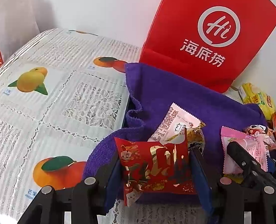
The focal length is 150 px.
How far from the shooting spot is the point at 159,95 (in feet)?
0.883

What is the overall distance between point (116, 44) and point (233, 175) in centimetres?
38.2

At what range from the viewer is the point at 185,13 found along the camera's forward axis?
0.705 ft

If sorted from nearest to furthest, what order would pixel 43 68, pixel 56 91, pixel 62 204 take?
pixel 62 204
pixel 56 91
pixel 43 68

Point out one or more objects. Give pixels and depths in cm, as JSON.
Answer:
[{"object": "purple towel-lined box", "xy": [172, 94], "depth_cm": 27.8}, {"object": "glossy red foil snack packet", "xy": [157, 169], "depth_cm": 10.0}, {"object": "fruit-patterned bench", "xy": [42, 99], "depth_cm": 20.2}, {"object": "fruit-printed plastic tablecloth", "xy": [35, 109], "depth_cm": 18.8}]

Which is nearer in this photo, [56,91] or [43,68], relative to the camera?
[56,91]

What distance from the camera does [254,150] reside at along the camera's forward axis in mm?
159

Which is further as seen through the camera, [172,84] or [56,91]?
[172,84]

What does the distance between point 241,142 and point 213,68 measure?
0.577 feet

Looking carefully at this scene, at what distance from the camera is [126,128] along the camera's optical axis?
0.164m

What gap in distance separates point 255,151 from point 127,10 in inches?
15.65

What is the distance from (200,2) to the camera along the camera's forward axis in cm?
19.3

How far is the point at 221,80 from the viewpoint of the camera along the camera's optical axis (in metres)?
0.306

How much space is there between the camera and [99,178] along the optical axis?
0.264 feet

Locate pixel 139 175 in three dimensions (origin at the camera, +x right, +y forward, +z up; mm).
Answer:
(0, 100, -44)

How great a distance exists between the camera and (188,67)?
29.7 centimetres

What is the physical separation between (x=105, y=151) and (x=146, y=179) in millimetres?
60

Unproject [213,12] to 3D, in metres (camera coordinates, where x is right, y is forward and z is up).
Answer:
(0.123, 0.200, 0.173)
